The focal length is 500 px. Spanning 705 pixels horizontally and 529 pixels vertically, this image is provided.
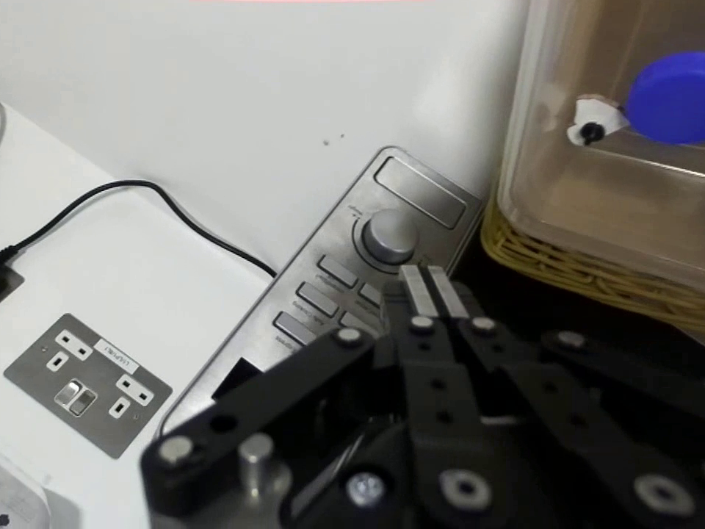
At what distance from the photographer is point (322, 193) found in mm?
442

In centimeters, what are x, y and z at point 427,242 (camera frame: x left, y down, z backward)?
(-4.5, -1.4, -31.0)

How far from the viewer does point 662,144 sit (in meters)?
0.253

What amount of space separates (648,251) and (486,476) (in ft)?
0.693

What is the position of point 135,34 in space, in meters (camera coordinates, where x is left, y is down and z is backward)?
(0.187, -0.199, -0.419)

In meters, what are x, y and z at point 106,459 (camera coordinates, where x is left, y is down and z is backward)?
(0.241, 0.191, -0.473)

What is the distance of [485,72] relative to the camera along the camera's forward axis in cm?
30.0

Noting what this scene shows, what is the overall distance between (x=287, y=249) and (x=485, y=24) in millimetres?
309

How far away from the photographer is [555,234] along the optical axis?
0.857 ft

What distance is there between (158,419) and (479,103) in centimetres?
42.4

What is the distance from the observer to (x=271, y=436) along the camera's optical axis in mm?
95

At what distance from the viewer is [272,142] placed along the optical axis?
0.428 m

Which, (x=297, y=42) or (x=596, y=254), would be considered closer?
(x=596, y=254)

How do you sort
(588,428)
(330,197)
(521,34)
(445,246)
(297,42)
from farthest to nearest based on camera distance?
1. (330,197)
2. (297,42)
3. (445,246)
4. (521,34)
5. (588,428)

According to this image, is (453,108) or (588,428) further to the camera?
(453,108)

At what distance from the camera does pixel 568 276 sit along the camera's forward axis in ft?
0.958

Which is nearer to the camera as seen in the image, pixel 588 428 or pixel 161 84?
pixel 588 428

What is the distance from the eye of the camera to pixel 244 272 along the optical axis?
1.947 ft

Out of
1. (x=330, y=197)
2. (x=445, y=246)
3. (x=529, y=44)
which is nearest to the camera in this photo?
(x=529, y=44)

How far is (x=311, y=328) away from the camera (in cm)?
25.8

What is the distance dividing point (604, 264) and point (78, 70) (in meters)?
0.506

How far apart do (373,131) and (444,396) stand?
0.975 feet

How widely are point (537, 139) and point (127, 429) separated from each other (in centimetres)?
45.8
